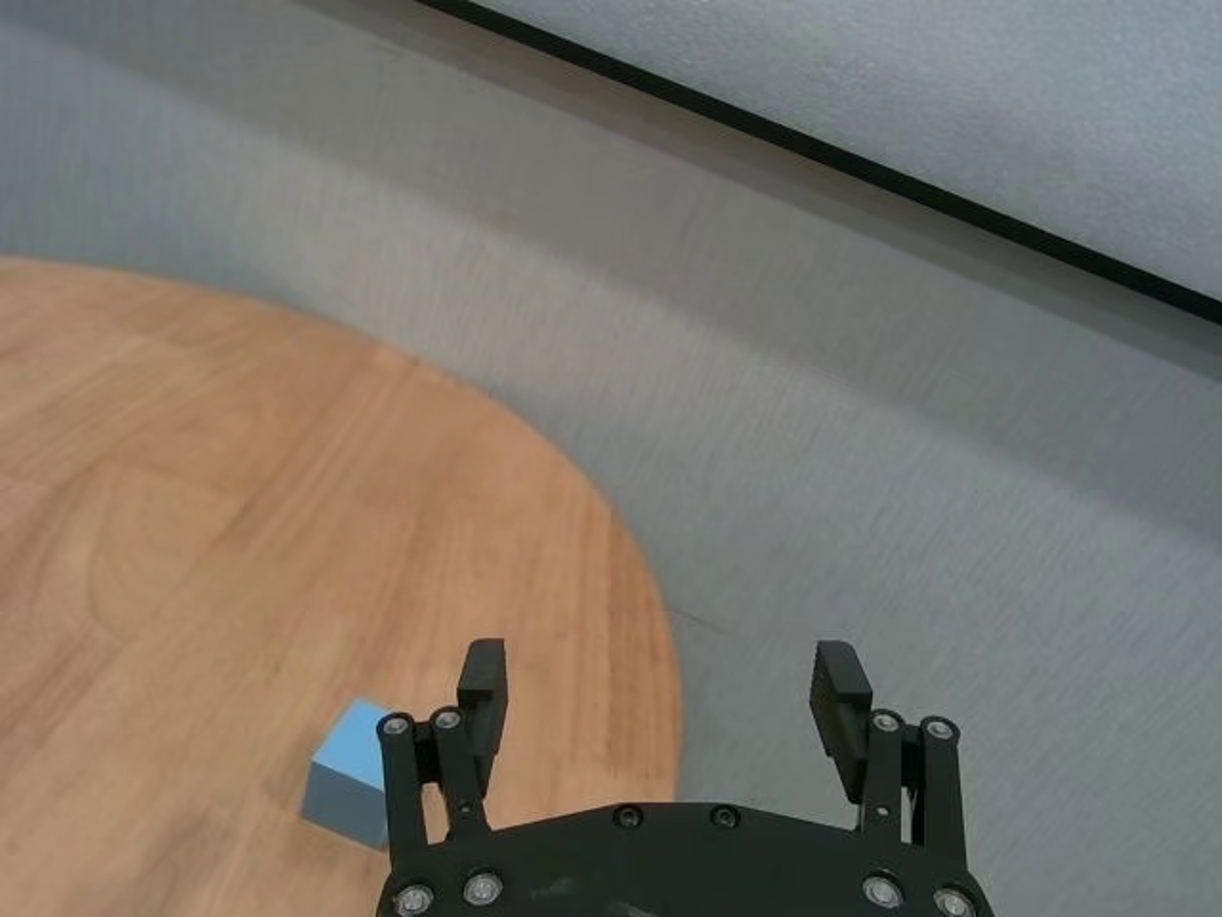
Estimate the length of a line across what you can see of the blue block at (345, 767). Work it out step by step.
Real size: about 4.1 cm
Edge pixels: (344, 835), (346, 711)
Size in pixels = sqrt((346 - 344)^2 + (835 - 711)^2) = 124 px
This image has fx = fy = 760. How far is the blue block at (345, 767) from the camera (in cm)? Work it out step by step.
Distance from the camera = focal length * real size / size in pixels = 760 * 4.1 / 124 = 25.1 cm
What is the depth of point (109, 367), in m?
0.44
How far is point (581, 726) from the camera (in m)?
0.33
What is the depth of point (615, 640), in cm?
38.7
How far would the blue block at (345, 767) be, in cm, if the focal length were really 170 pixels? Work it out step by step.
Distance from the camera = focal length * real size / size in pixels = 170 * 4.1 / 124 = 5.6 cm
